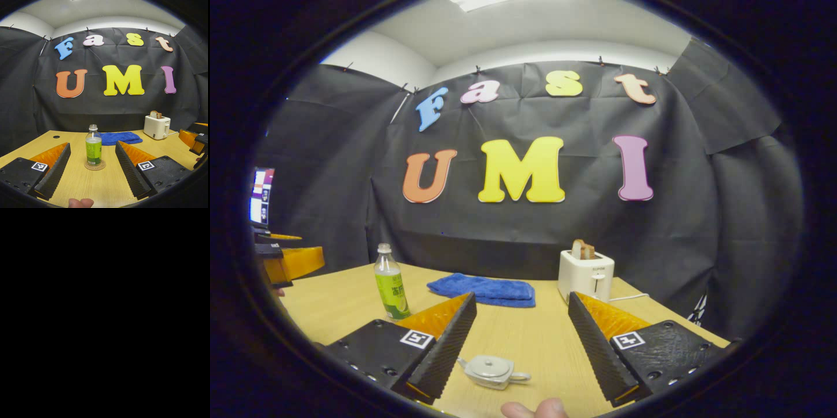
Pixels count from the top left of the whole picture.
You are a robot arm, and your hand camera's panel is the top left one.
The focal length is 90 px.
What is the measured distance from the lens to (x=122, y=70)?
73.7 centimetres

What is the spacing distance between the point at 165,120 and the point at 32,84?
1.205m

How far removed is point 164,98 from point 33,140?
3.645ft

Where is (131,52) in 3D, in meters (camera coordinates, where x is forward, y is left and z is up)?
(0.750, -0.282, 0.562)

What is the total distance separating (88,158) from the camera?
0.930 feet

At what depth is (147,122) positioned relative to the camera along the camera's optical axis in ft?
2.037

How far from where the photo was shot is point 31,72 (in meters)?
0.710

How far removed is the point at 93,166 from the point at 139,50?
1090 mm

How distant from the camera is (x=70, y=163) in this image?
298mm

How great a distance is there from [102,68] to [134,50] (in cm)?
41.5

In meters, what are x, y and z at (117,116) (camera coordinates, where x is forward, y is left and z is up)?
(0.707, -0.106, -0.107)

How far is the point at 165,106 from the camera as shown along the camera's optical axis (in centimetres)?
71.6

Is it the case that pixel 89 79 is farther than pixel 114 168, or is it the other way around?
pixel 89 79

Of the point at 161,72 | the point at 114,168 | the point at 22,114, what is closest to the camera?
the point at 114,168

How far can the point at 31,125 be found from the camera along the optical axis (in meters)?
0.654

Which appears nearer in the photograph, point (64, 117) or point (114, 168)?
point (114, 168)

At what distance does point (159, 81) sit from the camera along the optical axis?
713 millimetres
